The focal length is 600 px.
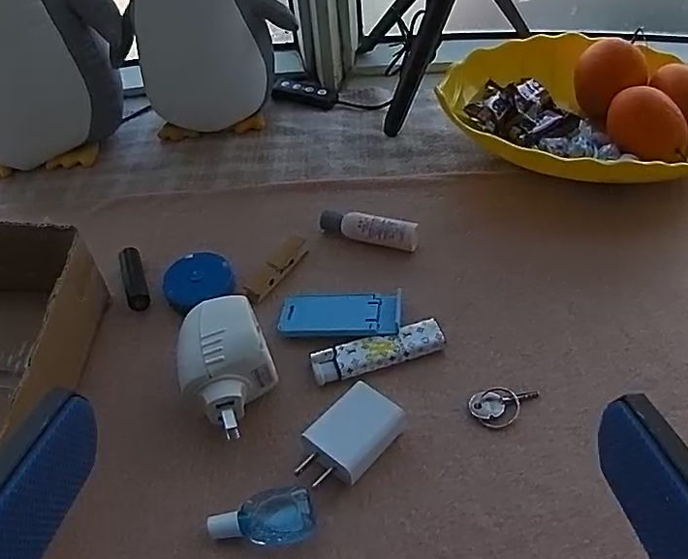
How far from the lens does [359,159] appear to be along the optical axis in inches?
20.03

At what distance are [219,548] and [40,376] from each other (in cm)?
13.9

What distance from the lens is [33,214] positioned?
0.490m

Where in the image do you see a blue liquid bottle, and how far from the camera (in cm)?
[268,516], 29.0 cm

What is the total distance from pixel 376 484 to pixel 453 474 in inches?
1.64

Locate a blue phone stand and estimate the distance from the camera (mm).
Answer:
(338,314), 382 mm

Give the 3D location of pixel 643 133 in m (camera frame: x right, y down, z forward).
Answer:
(0.244, -0.114, 0.433)

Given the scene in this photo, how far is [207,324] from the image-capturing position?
12.92 inches

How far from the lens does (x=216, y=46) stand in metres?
0.484

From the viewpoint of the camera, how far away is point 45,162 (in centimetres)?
53.4

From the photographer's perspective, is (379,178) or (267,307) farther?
(379,178)

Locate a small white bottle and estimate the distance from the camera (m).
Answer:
(368, 232), 0.424 m

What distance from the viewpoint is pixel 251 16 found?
0.486 metres

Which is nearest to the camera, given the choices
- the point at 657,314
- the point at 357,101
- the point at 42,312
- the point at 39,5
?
the point at 657,314

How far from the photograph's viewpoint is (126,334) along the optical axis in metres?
0.393

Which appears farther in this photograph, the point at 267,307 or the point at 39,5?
the point at 39,5

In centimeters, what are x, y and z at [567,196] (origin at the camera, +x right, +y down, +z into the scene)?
(18.0, -6.5, 45.6)

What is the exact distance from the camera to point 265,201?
1.568ft

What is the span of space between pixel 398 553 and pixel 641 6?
62.1cm

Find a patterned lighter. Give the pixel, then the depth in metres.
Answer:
(380,352), 0.359 metres

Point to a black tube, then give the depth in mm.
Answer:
(133, 279), 410 mm

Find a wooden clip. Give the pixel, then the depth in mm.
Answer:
[277, 269], 413 mm
